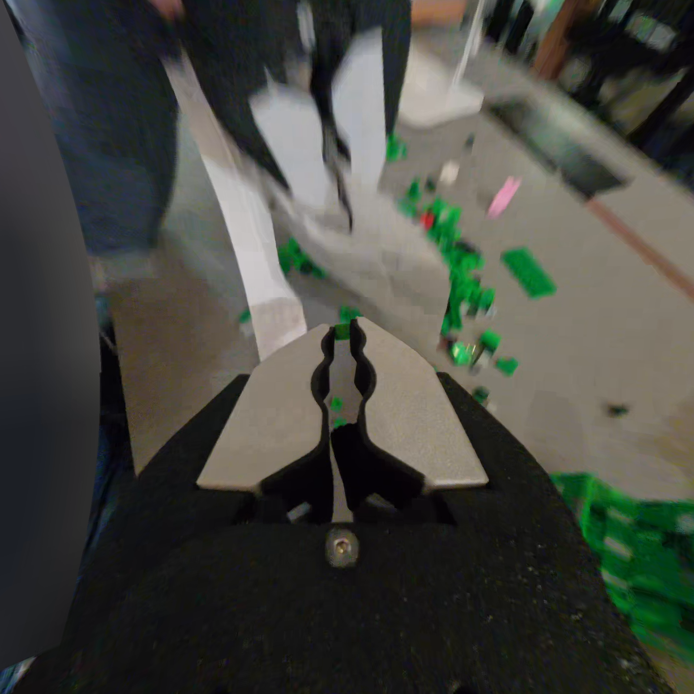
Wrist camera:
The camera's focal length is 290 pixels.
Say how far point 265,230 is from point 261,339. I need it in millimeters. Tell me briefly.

Somewhere around 62 millimeters.

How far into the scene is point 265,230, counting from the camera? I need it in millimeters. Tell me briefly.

165 millimeters or so.

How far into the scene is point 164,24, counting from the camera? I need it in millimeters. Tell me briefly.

The depth is 148 millimeters.

